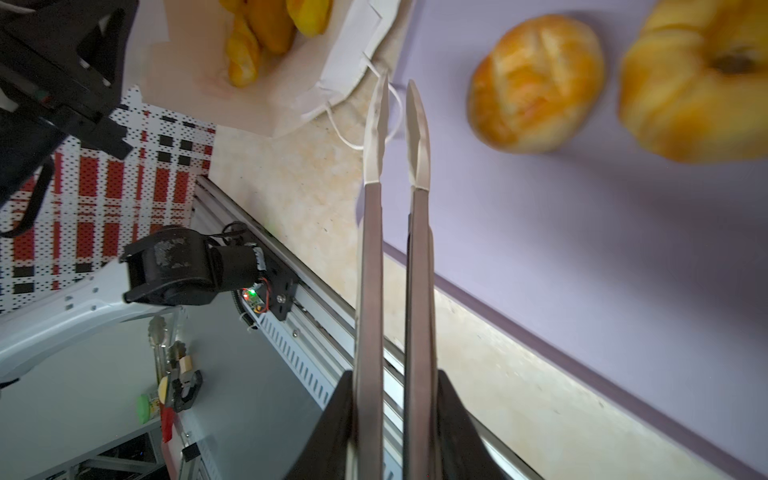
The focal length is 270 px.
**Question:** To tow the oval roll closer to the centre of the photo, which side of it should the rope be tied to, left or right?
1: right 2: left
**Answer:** 2

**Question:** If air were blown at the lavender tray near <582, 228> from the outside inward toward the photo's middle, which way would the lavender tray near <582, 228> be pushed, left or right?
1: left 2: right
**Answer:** 1

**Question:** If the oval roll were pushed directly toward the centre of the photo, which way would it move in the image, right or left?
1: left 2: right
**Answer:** 1

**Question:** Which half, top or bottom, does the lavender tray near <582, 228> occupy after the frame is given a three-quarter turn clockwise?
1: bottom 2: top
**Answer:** 2

